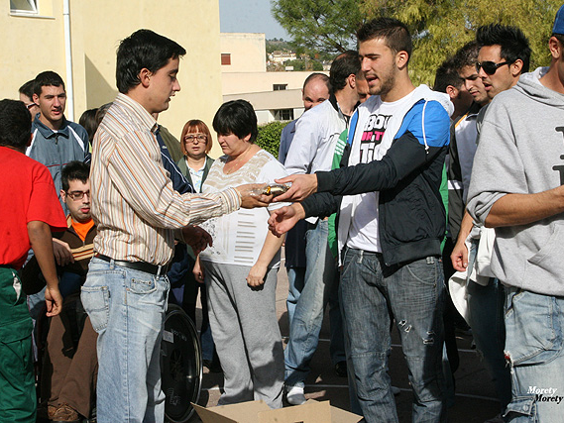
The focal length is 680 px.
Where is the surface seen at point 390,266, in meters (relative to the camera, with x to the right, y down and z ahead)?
(0.57, 0.29, 3.61)

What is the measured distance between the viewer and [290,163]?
17.7ft

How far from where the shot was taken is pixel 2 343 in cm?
413

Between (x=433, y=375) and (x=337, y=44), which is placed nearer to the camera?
(x=433, y=375)

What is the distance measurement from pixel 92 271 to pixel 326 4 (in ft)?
117

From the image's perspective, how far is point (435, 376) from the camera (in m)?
3.63

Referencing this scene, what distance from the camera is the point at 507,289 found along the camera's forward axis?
2833 millimetres

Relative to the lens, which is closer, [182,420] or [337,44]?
[182,420]

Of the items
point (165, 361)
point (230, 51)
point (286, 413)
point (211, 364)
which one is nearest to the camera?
point (286, 413)

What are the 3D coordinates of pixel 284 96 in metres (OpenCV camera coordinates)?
(0.23, -8.94, 53.19)

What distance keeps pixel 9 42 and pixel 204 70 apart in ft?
28.2

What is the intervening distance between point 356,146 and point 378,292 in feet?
2.69

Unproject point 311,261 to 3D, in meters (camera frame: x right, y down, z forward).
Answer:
(0.23, 0.39, 5.36)

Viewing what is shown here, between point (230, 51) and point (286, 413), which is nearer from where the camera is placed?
point (286, 413)

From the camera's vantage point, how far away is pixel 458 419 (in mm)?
4856

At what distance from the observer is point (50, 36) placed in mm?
13848

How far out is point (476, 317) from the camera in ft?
13.6

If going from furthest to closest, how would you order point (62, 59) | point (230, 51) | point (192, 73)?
1. point (230, 51)
2. point (192, 73)
3. point (62, 59)

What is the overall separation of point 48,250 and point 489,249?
261cm

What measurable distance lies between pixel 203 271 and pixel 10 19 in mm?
10381

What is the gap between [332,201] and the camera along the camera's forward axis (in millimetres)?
3908

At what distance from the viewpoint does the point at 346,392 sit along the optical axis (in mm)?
5422

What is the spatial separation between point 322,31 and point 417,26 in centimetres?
1328
